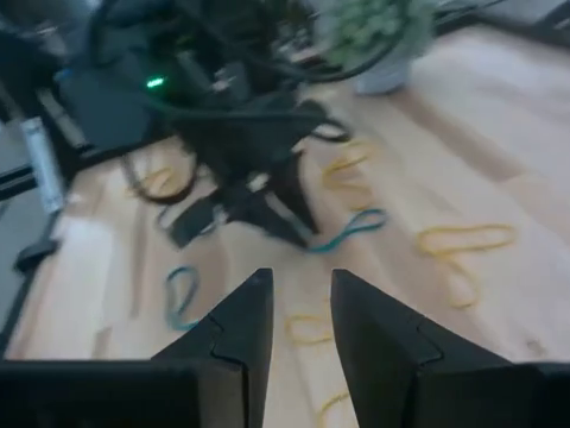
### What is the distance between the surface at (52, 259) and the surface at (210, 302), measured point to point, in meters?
about 0.250 m

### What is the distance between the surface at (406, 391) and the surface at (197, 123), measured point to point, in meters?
about 0.277 m

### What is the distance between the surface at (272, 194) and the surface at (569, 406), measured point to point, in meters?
about 0.332 m

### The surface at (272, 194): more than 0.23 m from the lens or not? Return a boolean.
true

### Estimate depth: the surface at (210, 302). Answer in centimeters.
about 34.9 cm

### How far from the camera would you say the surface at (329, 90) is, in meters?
about 0.620 m

